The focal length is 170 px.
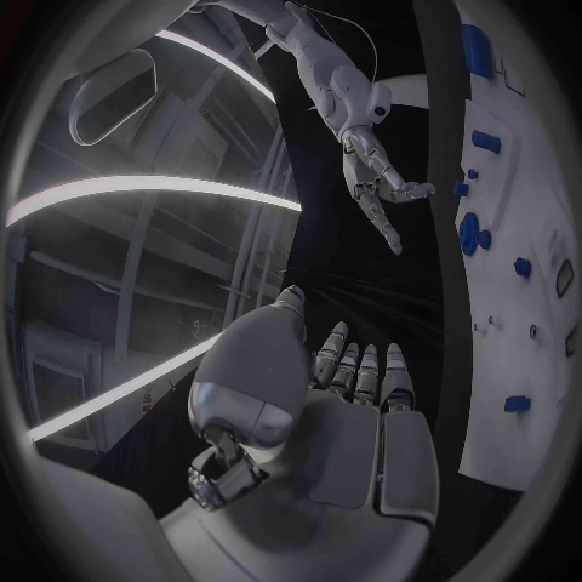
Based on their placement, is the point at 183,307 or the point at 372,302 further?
the point at 183,307

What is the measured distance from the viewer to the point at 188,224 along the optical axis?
1.81 meters

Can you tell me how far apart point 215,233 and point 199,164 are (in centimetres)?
81.4

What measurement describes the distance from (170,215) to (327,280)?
1992 mm

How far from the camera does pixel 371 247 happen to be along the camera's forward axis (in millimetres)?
1171

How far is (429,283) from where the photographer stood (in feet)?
2.90

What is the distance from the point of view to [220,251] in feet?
7.04

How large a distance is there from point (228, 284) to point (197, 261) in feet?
1.77

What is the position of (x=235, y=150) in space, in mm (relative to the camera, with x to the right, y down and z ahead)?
(-864, -1702, 2006)

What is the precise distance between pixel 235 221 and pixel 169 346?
1.73 meters

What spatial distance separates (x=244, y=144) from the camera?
2.05 m

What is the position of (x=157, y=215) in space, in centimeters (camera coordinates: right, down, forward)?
(-167.4, -76.1, 149.9)

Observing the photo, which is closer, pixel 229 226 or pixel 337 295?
pixel 337 295

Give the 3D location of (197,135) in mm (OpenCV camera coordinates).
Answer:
(-1295, -1694, 1571)

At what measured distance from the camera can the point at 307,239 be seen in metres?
1.54

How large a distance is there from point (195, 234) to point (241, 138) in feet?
4.50

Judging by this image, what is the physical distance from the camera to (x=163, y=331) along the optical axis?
1751mm

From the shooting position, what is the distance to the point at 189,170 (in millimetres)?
1642

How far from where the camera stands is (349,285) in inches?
47.62

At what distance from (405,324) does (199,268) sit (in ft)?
7.60
